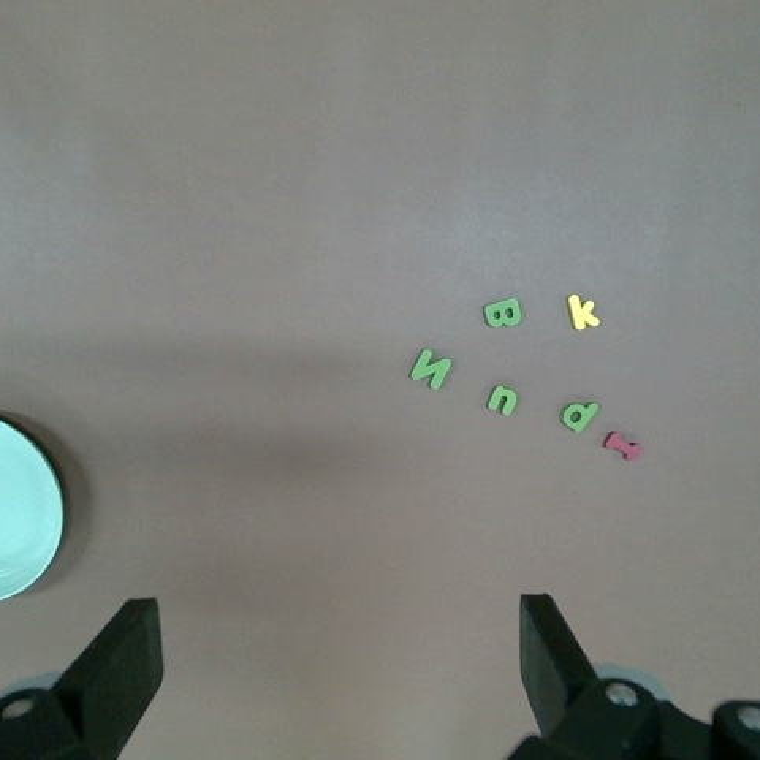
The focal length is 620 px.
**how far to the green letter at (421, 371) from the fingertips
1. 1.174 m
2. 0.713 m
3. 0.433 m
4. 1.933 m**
3

